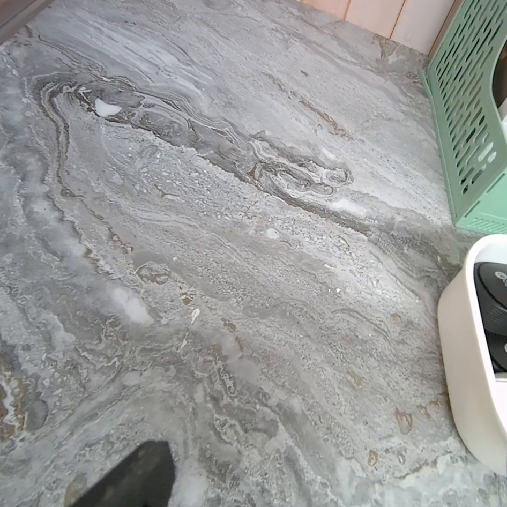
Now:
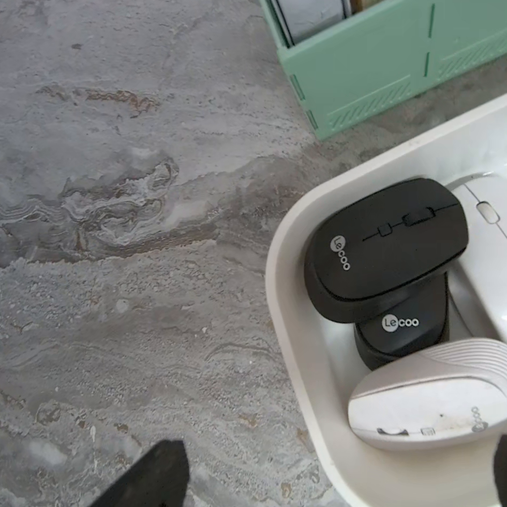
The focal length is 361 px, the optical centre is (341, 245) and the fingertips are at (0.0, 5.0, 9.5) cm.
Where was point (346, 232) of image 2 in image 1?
[505, 272]
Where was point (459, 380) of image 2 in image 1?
out of view
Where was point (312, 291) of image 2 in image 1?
[479, 294]
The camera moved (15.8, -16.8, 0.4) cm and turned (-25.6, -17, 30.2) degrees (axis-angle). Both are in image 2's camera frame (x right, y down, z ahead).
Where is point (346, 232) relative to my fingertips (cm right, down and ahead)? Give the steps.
In image 1: (505, 272)
Lens distortion: small
Without the rotation = (505, 272) rotated by (25.6, 17, -30.2) degrees = (631, -64)
Parallax in y = -64 − 232 = -296 px
Pixels from centre = -64 − 245 = -309 px
Depth = (focal length × move down − pixels from centre × move ahead) / parallax = (361 × (-16.8) − (-309) × 0.4) / (-296) = (-6064.8 − (-123.6)) / (-296) = -5941.2 / (-296) = 20.1 cm
Right of the camera = (x − centre x) × depth / focal length = (346 − 341) × 20.1 / 361 = 0.3 cm
Down from the camera = (y − centre y) × depth / focal length = (232 − 245) × 20.1 / 361 = -0.7 cm
From the fingertips = (right, down, depth) − fingertips = (0.3, -0.7, 20.1) − (0.0, 5.0, 9.5) = (0.3, -5.7, 10.6) cm
Is that point where the fingertips would close? no
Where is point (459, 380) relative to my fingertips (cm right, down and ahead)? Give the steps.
In image 1: out of view, so can't triangulate
Estimated depth ≈ 17.7 cm
Right of the camera ≈ 5.8 cm
Down from the camera ≈ 6.2 cm
From the fingertips = (right, down, depth) − fingertips = (5.8, 6.2, 17.7) − (0.0, 5.0, 9.5) = (5.8, 1.2, 8.2) cm
Is that point where the fingertips would close? no
